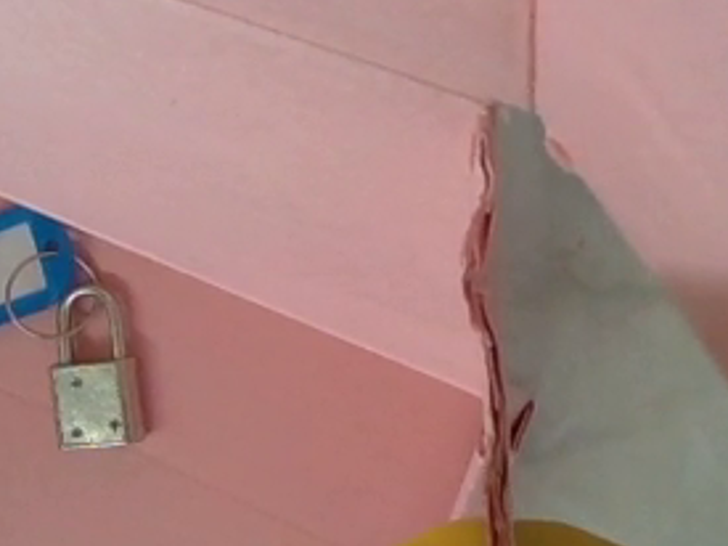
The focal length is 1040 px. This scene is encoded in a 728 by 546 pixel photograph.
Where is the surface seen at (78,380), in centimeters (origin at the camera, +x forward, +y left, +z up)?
(22.5, 5.8, -2.2)

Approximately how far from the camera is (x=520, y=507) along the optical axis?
0.675 ft

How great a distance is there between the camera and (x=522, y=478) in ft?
0.673

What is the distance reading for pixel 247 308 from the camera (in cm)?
22.0

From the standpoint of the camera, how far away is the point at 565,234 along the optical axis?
0.200 m

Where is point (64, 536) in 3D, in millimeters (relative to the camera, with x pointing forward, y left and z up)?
(235, 63, -56)

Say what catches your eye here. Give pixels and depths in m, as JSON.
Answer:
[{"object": "small silver metal padlock", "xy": [91, 377], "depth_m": 0.223}]

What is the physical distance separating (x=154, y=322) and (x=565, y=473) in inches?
3.56

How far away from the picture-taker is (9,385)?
23.7cm

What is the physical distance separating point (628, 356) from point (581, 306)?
0.043 ft

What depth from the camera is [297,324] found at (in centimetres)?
21.7

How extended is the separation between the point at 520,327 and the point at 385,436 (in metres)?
0.035

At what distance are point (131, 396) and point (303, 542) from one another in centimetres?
4.6

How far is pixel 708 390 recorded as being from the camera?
0.193 meters

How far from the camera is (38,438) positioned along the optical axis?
0.236m
